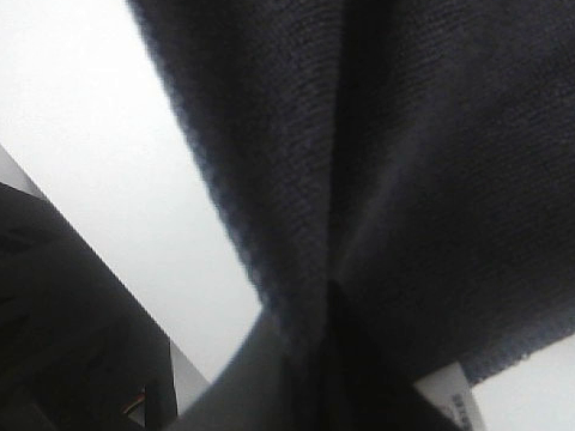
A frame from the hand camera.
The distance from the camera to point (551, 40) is 13.7 cm.
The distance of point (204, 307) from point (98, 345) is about 27.2 cm.
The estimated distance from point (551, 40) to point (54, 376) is 40.1 cm.
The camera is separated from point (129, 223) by 23.8 cm.
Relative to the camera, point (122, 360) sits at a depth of 50.2 cm.
